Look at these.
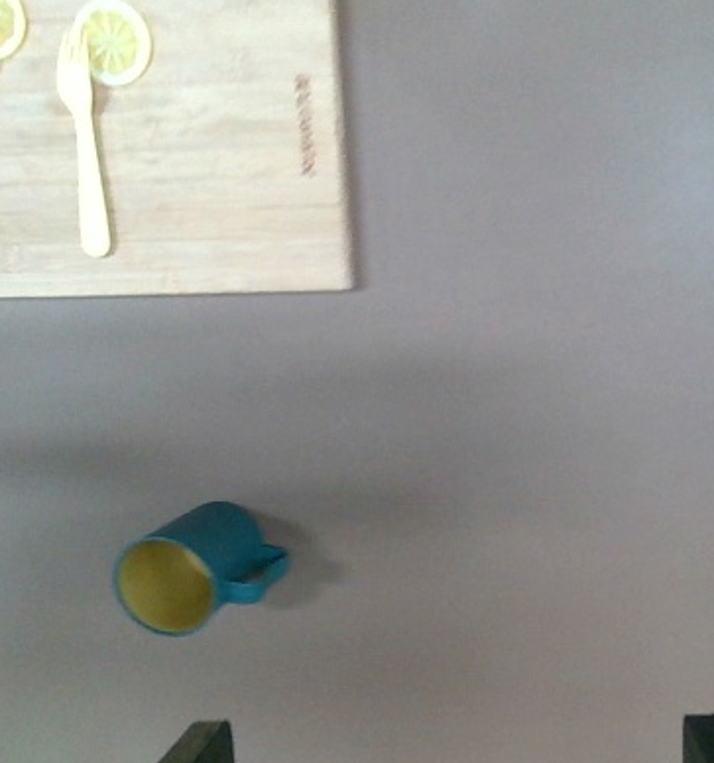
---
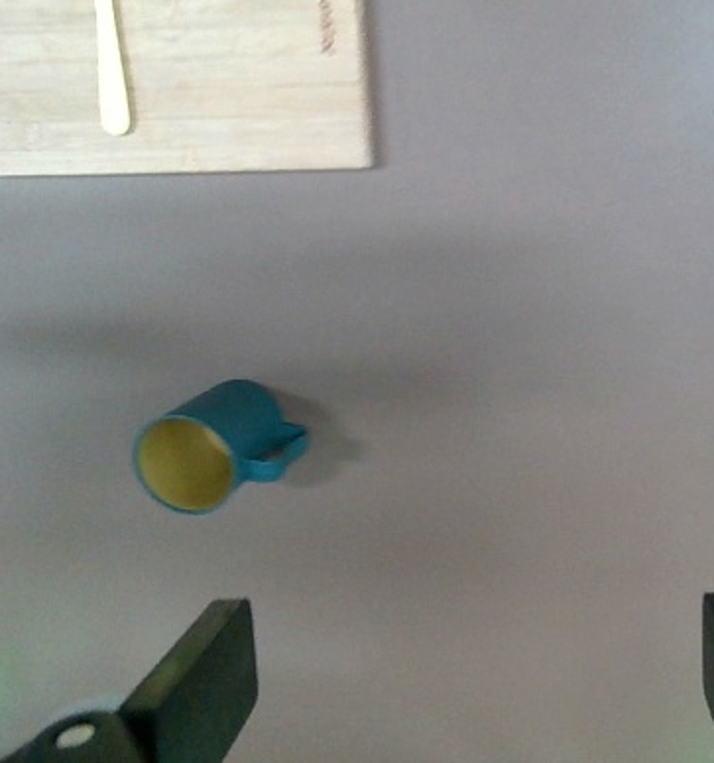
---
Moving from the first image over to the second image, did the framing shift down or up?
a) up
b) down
b
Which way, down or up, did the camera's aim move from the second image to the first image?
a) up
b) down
a
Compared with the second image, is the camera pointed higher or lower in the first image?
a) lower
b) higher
b
